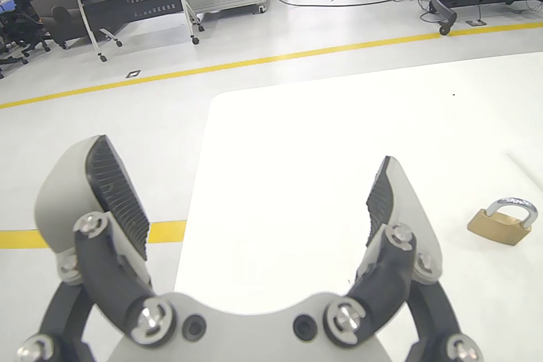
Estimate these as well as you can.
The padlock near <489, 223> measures 4.7 cm across.
